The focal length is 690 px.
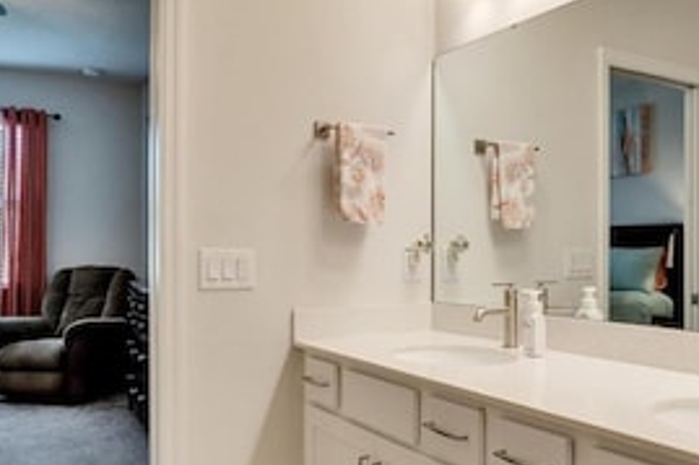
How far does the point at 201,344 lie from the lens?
2.07 metres

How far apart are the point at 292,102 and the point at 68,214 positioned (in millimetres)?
4608

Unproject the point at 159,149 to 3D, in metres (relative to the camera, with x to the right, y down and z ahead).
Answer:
(-0.53, -0.24, 2.05)

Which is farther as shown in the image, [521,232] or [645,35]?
[521,232]

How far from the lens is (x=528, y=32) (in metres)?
2.10

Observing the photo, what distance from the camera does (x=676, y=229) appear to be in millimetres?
1618

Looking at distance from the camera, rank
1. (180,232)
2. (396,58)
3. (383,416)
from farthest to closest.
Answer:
(396,58) > (180,232) > (383,416)

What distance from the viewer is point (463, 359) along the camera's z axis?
202cm

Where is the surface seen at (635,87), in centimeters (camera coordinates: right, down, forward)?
(75, -38, 175)

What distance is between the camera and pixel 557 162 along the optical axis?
2015 mm

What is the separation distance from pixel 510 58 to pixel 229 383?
4.36 feet

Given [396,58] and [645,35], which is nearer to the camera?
[645,35]

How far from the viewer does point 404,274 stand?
2.40m

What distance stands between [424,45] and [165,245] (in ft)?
3.77

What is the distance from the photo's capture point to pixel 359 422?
182cm

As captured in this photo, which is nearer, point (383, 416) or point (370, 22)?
point (383, 416)

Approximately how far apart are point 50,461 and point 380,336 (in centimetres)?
246

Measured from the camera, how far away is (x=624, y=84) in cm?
178

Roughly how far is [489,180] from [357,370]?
31.7 inches

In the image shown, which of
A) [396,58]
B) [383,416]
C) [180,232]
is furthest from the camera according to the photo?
[396,58]

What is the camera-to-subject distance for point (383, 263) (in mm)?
2361

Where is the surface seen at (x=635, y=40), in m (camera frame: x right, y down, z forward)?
(0.75, -0.50, 1.75)

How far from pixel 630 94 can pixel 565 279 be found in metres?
0.54
